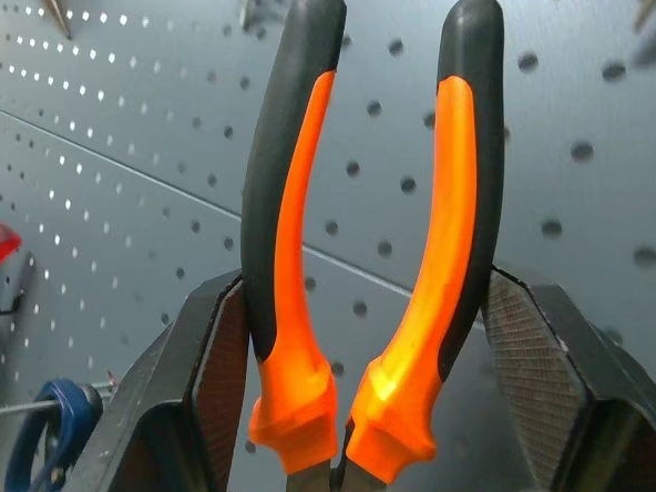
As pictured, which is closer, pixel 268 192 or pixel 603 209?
pixel 268 192

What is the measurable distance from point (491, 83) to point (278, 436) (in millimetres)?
79

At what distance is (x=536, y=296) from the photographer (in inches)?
2.98

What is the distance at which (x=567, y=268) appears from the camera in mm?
128

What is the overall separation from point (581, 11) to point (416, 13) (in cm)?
5.5

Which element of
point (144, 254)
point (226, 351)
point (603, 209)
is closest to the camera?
point (226, 351)

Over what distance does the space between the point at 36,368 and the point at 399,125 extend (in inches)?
10.21

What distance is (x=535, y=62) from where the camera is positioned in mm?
137

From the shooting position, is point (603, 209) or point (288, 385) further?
point (603, 209)

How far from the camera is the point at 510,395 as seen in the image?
0.082 meters

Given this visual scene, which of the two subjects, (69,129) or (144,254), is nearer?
(144,254)

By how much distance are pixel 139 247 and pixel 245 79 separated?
10.0 cm

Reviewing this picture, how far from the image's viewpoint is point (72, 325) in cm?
24.7

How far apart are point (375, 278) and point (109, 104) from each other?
20.4 centimetres

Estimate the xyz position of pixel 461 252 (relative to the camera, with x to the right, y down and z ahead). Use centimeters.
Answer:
(2.5, 0.1, 8.1)

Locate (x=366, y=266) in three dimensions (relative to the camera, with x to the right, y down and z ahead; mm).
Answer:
(14, 7, 157)

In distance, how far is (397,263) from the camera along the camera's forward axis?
152 millimetres

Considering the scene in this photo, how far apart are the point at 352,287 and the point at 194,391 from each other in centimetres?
10.0

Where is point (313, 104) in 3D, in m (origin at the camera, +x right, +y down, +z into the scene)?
(-0.003, -0.026, 0.079)

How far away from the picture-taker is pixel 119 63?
25.7 cm

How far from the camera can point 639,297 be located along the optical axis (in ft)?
0.389

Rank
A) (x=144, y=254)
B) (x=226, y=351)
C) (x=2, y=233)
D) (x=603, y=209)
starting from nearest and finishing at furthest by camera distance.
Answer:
(x=226, y=351)
(x=603, y=209)
(x=144, y=254)
(x=2, y=233)

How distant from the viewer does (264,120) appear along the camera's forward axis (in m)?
0.080
